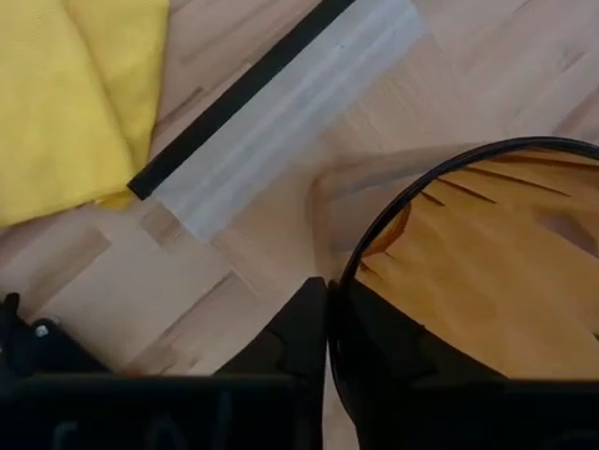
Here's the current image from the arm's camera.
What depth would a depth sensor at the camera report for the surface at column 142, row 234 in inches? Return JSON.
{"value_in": 15}

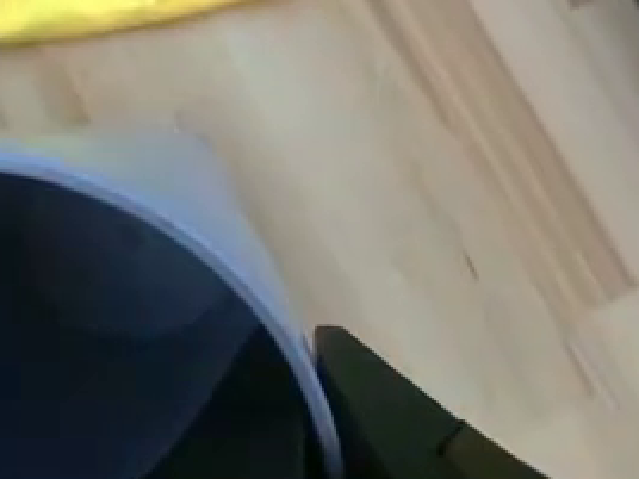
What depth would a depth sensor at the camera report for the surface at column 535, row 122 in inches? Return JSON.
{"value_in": 9}

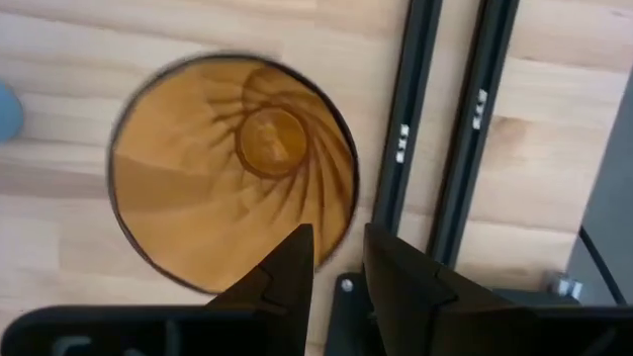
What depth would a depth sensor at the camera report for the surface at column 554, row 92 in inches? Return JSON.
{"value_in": 11}

